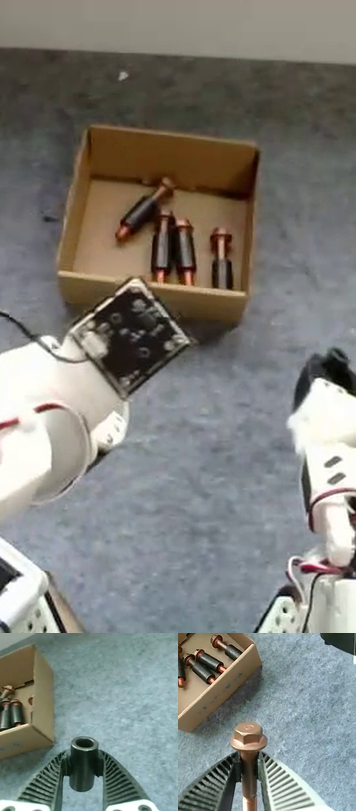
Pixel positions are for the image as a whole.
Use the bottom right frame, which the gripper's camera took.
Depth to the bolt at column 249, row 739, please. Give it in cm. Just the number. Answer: 10.3
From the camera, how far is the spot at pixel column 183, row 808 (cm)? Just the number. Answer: 7.8
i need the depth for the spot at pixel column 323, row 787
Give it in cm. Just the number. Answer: 25.2
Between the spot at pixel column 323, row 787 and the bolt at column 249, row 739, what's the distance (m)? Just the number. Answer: 0.183
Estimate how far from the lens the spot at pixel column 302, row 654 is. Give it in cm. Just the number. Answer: 29.2
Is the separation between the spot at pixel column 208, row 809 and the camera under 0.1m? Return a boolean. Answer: True
